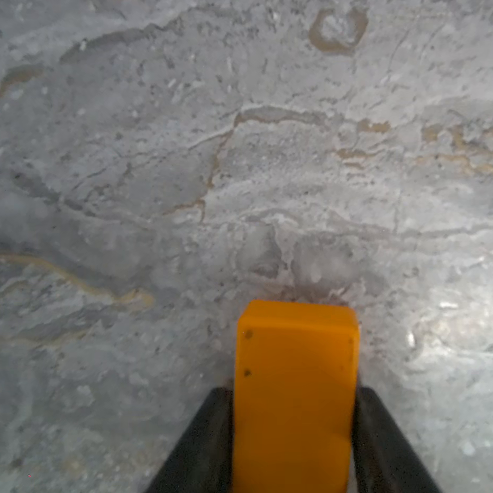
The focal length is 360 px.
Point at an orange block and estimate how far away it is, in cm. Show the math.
Pixel: (296, 354)
Edge pixels: (233, 421), (351, 427)
Size in the image = √((351 - 233)² + (427 - 421)²) = 118 px
True size ≈ 2.7 cm
Depth = focal length × true size / size in the image = 360 × 2.7 / 118 = 8.2 cm
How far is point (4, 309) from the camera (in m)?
0.10
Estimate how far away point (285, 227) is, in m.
0.10
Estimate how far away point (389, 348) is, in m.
0.10
